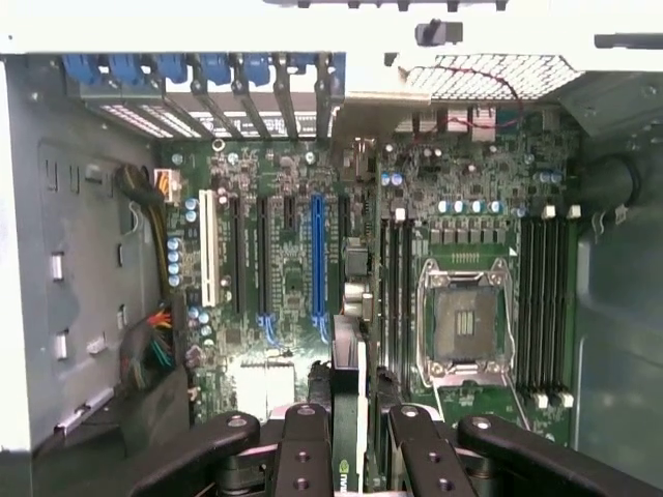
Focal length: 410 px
**Question:** Give the pixel coordinates of the gpu.
**Answer:** (x=349, y=415)

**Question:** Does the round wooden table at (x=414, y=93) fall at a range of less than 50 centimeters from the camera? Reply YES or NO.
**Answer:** I can't spot any round wooden table.

**Question:** At what distance from the camera does the motherboard at (x=456, y=207) appear (cm)? No need to be exact.
**Answer:** Close to 31 centimeters.

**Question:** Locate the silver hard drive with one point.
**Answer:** I can't find the silver hard drive in this picture.

